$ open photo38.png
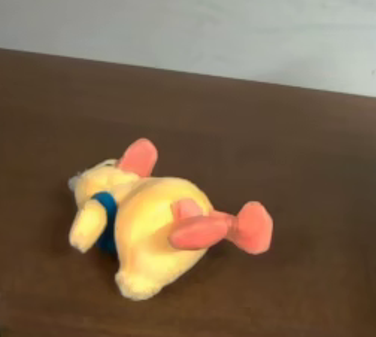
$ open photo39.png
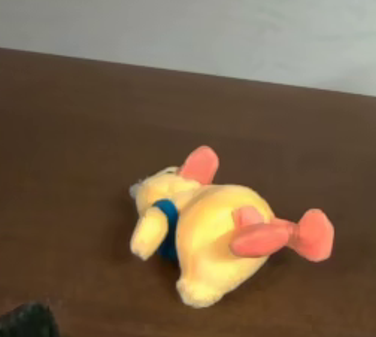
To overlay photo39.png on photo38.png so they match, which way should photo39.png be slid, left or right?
Left
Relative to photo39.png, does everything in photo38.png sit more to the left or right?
Left
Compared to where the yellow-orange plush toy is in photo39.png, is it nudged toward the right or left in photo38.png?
Left
